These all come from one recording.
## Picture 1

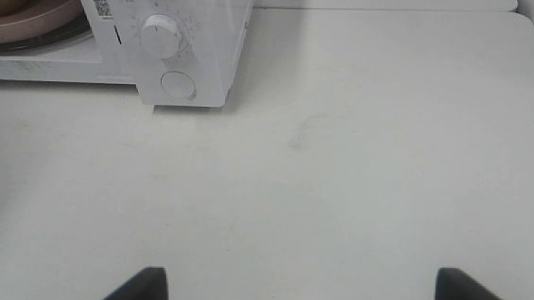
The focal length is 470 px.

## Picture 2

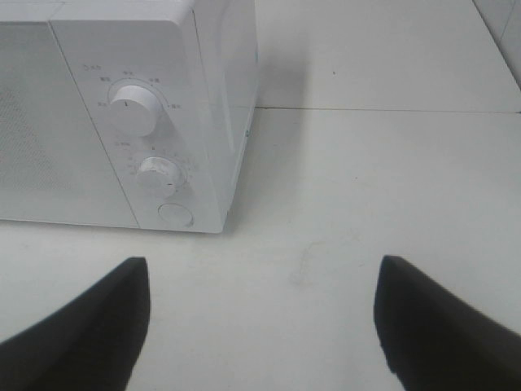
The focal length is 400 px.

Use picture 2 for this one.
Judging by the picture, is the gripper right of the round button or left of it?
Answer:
right
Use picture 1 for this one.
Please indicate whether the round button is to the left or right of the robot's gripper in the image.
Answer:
left
